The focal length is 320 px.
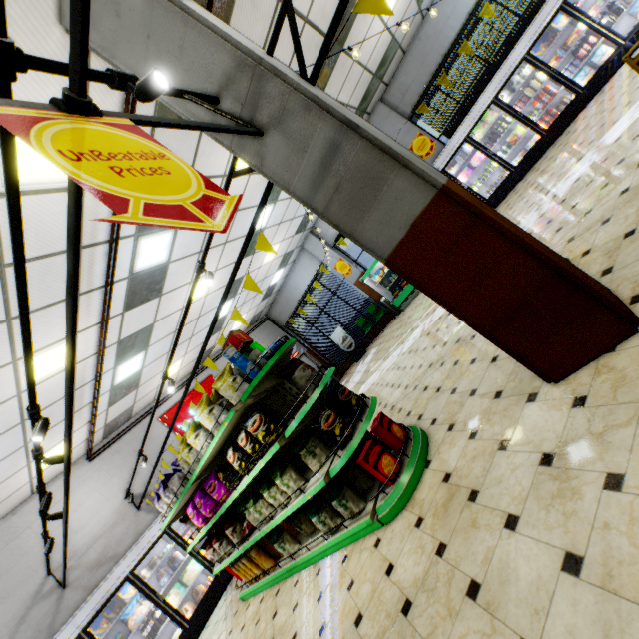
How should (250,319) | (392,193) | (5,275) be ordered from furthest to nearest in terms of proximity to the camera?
(250,319)
(5,275)
(392,193)

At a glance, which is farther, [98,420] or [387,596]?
[98,420]

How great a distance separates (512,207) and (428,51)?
578 centimetres

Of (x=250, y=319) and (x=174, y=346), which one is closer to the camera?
(x=174, y=346)

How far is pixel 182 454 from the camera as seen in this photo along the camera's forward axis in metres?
4.37

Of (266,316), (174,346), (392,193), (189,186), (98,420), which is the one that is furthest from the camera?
(266,316)

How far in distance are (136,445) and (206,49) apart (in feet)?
33.5

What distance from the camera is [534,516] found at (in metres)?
1.82

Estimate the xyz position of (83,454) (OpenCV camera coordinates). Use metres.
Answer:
(-6.37, 3.65, 8.62)

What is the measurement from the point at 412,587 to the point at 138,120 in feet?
11.0

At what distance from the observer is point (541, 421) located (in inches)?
88.9

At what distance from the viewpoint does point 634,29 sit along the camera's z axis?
7109 millimetres

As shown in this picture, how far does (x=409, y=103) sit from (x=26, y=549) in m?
15.5

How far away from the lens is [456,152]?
30.7 ft

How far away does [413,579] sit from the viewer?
233cm

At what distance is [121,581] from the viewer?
265 inches

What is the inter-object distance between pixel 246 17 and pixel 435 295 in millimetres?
4607

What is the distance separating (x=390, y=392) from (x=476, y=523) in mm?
4066

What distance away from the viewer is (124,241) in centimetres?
495

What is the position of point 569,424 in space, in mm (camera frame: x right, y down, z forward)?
(1590, 670, 2031)

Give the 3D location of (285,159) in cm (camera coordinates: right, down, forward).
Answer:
(-27, -123, 246)

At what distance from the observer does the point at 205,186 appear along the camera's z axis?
1.37 meters
